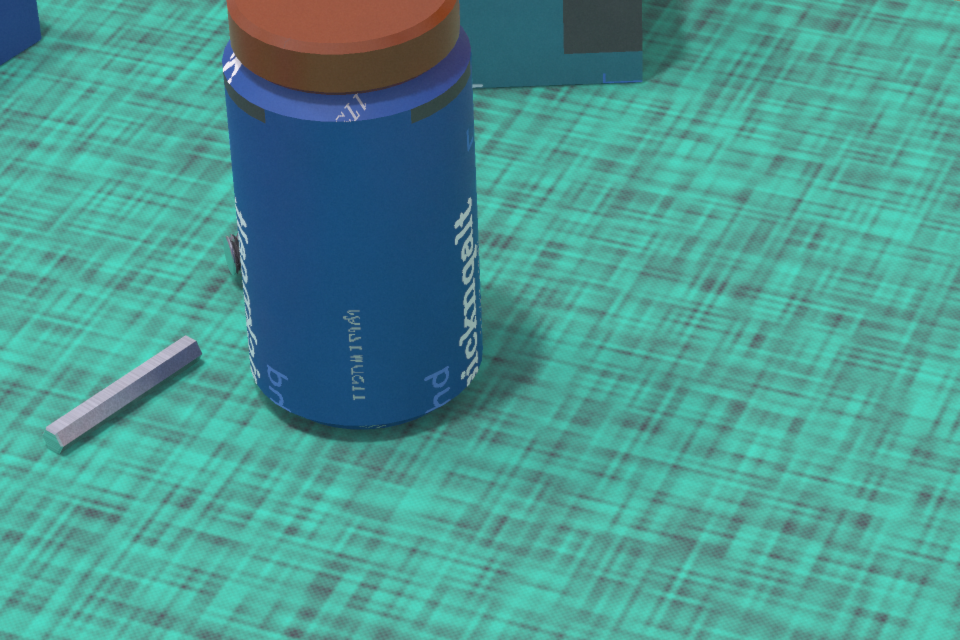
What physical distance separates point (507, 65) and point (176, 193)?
113 mm

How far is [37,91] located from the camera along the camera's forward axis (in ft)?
3.31

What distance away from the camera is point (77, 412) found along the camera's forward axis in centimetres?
86.5

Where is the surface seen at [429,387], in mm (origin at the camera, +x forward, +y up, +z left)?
(857, -18, 13)

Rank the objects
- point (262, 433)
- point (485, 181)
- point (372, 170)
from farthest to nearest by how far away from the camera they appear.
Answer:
1. point (485, 181)
2. point (262, 433)
3. point (372, 170)

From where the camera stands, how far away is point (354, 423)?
0.86m

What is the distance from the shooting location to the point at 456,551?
2.705 feet

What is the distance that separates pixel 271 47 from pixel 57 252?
6.49 inches

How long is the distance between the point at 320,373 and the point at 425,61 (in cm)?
9.5

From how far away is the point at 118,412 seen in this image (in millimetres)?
873

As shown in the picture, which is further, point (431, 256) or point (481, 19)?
point (481, 19)

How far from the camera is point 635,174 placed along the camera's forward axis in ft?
3.15

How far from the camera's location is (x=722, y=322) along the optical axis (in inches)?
35.45

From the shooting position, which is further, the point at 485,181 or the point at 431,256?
the point at 485,181

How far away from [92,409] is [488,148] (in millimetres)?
171

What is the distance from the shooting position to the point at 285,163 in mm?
813

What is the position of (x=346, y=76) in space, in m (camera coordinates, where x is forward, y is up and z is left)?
(0.797, 0.060, 0.033)
